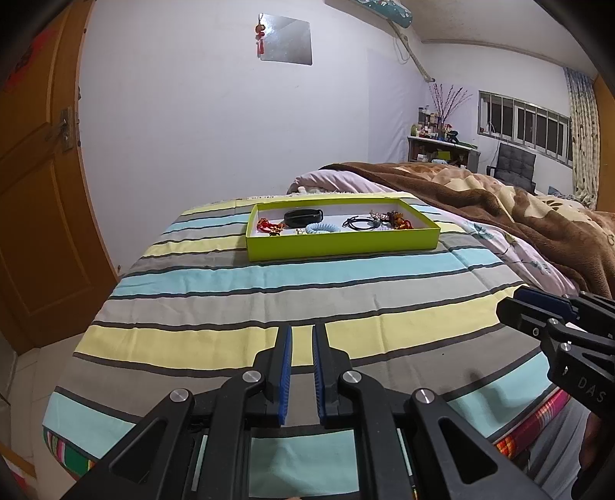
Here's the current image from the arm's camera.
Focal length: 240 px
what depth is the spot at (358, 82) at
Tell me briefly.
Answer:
62.1 in, roughly.
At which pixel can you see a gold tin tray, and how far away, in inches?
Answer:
This photo doesn't show any gold tin tray.
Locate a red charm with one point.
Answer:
(269, 226)
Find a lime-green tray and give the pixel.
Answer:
(342, 246)
